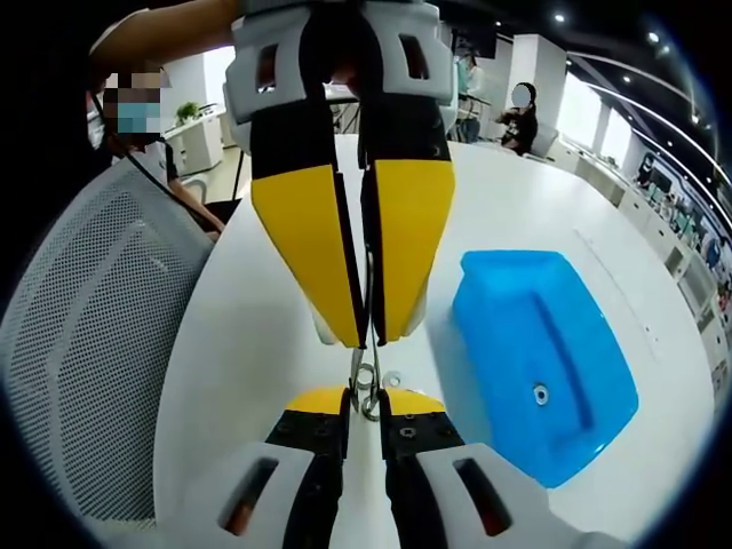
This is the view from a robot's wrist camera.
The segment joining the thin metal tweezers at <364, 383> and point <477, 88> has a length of 211.4 cm.
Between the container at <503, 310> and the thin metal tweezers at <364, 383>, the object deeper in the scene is the container.
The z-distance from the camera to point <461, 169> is 43.7 cm.
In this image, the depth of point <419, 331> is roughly 18.1 cm.
